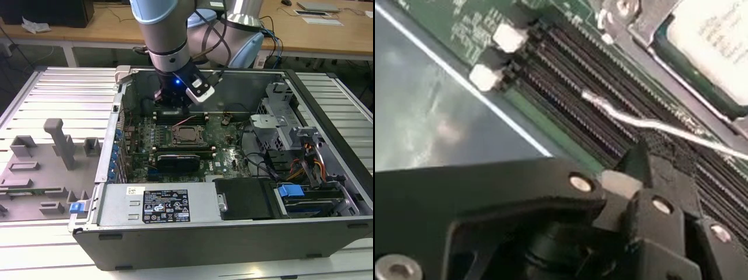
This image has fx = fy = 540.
Input: How far apart are the point at (606, 149) and the point at (553, 236) in real space, point to point?
Output: About 118mm
Input: How much distance separates the camera from the point at (641, 271)?
Output: About 87mm
Input: If I drew a straight line from the point at (402, 58) to the point at (561, 186), how long would it be?
Output: About 149mm
Input: distance camera the point at (655, 123)
Output: About 204mm
